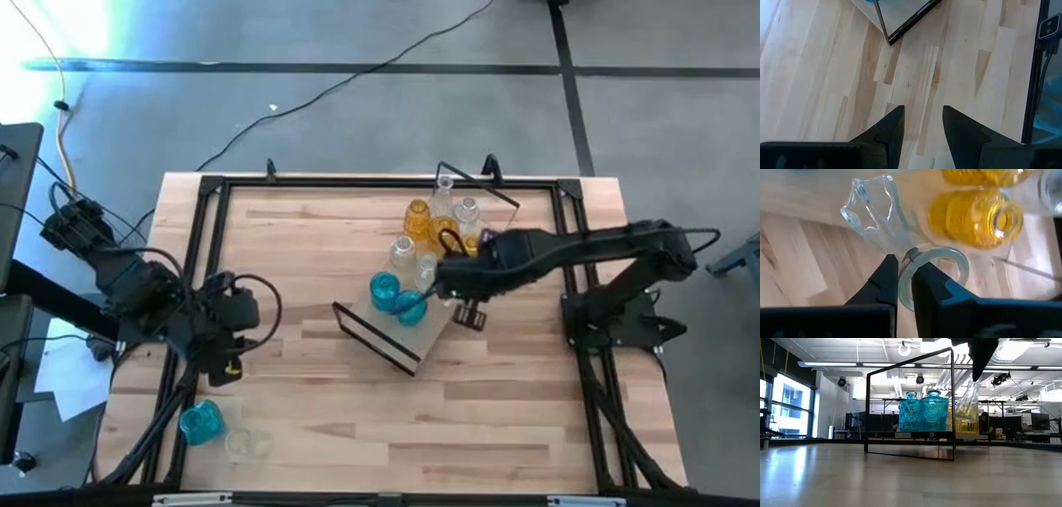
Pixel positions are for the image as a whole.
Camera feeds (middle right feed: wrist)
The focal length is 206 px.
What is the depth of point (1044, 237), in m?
0.37
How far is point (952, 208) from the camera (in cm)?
22.4
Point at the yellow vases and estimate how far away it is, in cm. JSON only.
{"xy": [975, 218], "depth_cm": 19.2}
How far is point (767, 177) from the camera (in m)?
0.21
